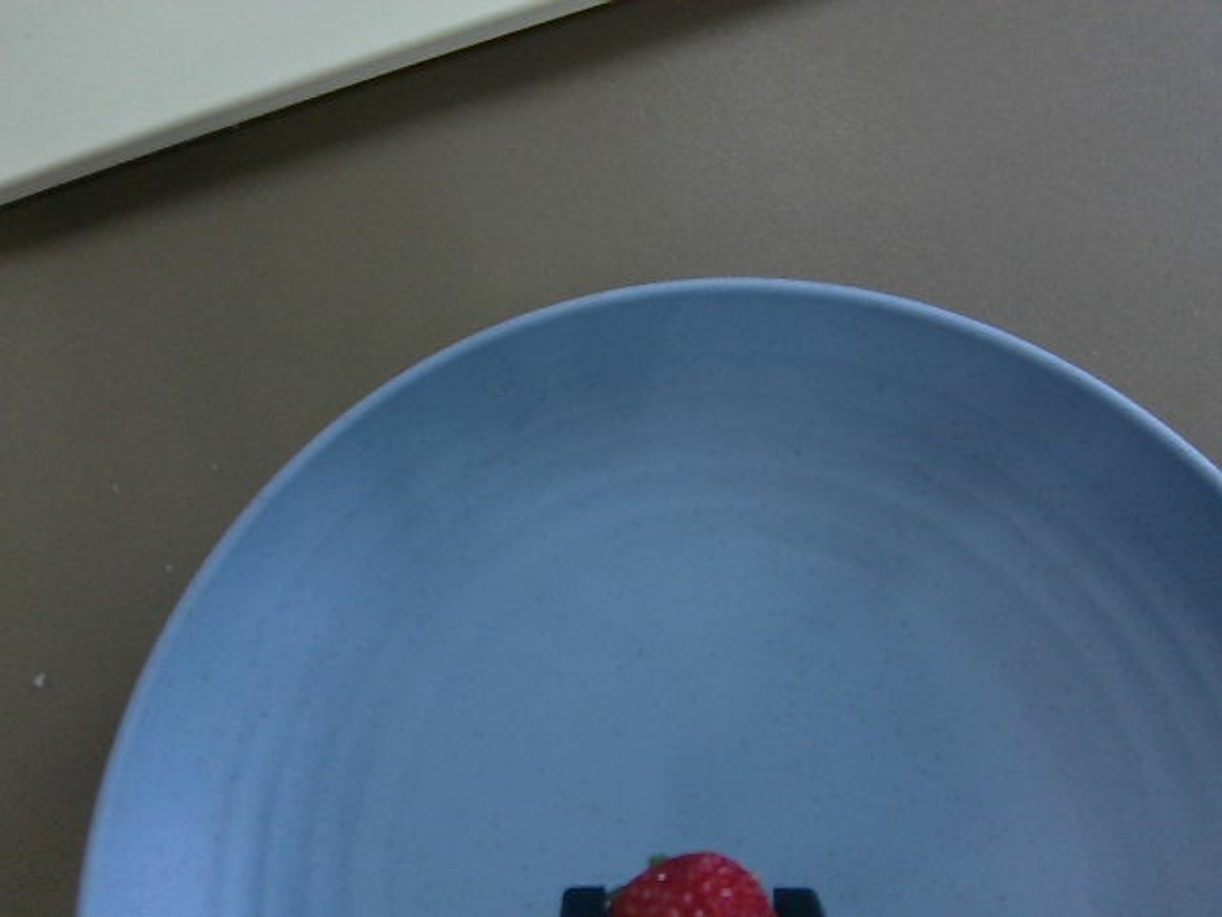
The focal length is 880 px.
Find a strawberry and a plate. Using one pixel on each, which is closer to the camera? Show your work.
Strawberry: pixel (694, 883), depth ~ 13.1 cm
Plate: pixel (808, 581), depth ~ 17.6 cm
Comparison: 13.1 < 17.6
Answer: strawberry
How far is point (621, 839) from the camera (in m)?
0.170
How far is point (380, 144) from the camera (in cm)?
21.3
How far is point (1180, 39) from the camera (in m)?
0.198
